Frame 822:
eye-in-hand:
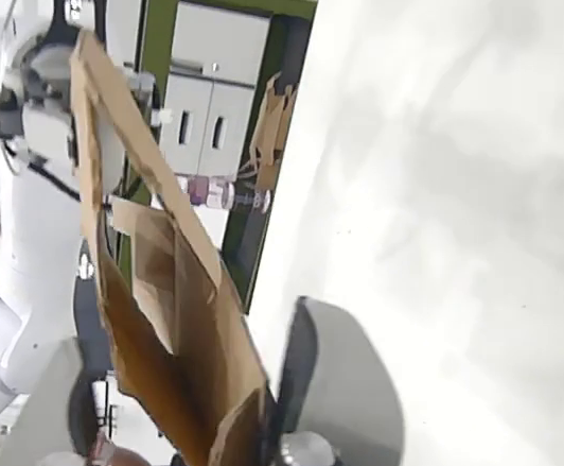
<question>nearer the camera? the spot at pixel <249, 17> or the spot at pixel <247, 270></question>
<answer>The spot at pixel <249, 17></answer>
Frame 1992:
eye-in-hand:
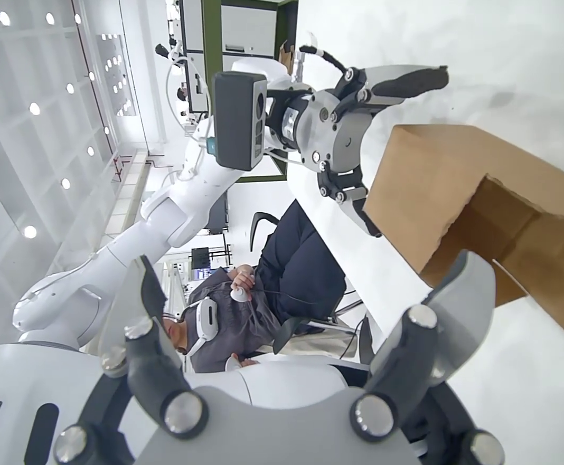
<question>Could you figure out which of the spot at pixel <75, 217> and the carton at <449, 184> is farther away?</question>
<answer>The spot at pixel <75, 217></answer>
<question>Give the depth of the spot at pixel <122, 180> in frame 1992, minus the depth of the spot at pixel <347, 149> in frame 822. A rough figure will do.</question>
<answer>6063 mm</answer>
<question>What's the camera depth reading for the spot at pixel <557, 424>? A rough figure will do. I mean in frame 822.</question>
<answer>Around 268 mm</answer>
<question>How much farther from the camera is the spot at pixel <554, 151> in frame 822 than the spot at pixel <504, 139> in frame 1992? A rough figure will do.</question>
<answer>126 mm</answer>
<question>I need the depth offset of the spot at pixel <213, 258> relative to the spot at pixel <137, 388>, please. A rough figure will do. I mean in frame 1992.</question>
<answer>Around 5221 mm</answer>
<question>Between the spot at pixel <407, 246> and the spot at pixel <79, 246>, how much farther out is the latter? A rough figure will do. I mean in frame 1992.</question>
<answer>Around 5118 mm</answer>
